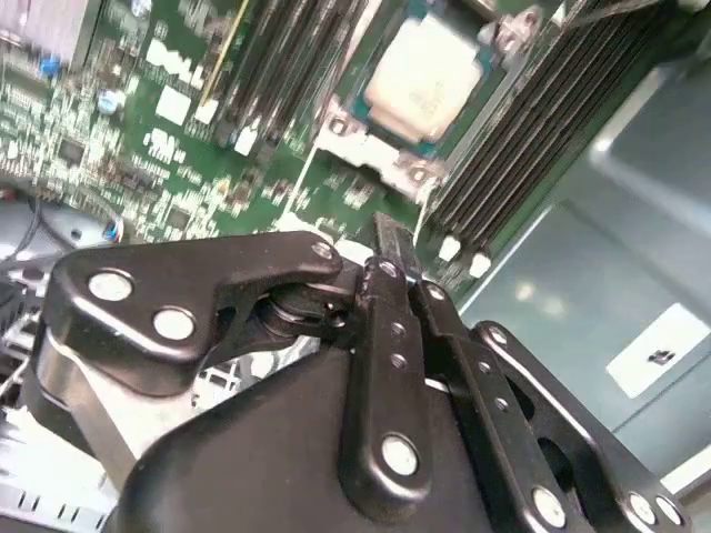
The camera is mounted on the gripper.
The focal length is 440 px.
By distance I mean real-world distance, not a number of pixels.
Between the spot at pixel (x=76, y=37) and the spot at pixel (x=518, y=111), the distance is 200 millimetres.
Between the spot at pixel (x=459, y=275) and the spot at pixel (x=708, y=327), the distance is 133 millimetres.
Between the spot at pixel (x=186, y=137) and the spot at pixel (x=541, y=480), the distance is 208 millimetres.
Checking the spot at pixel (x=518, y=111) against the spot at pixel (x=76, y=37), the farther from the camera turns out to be the spot at pixel (x=518, y=111).
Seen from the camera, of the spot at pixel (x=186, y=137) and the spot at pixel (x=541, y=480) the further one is the spot at pixel (x=186, y=137).
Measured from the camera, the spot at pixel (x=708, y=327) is 136 millimetres away.
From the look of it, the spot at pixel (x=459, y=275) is 259 millimetres from the camera.
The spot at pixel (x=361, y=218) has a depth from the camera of 240 millimetres.
